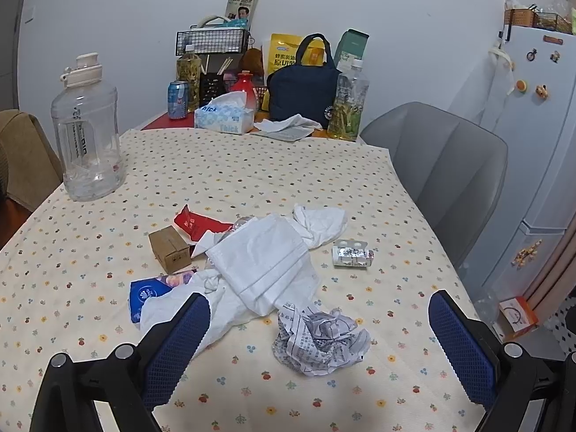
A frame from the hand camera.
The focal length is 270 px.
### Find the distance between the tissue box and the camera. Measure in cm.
60.1 centimetres

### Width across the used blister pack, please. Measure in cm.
4.9 centimetres

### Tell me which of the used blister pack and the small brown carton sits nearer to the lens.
The small brown carton

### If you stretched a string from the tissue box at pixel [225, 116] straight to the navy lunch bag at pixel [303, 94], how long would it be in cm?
24.4 centimetres

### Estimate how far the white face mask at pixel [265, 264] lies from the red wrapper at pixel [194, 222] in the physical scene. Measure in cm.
14.5 centimetres

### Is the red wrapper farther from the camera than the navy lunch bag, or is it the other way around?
The navy lunch bag

